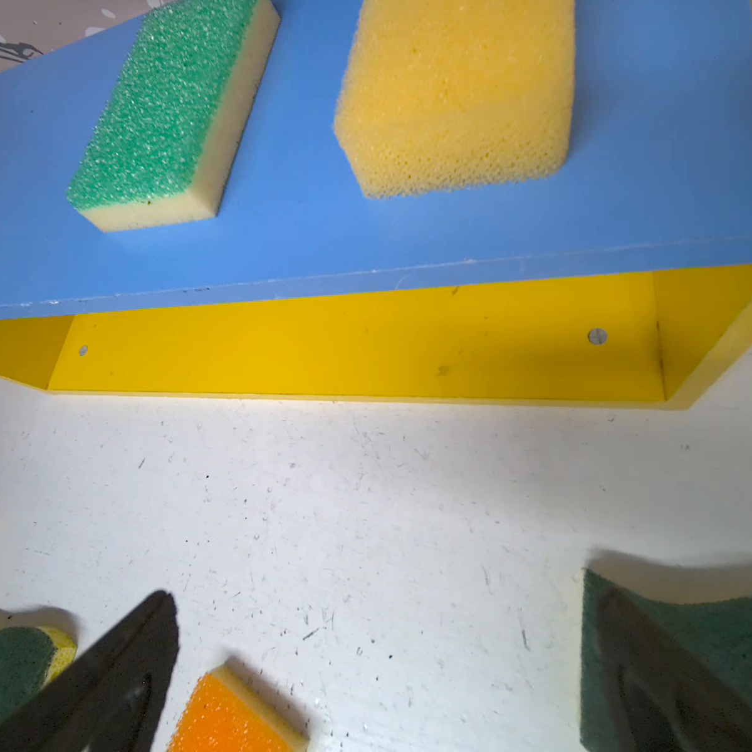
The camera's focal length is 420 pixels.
Prompt: Would the coarse green-topped sponge survive a crop that discards the left half of the image?
Response: no

Prompt: With the least rotation, the arm should get the coarse green-topped sponge off the edge of the image. Should the camera yaw right or left?
Response: right

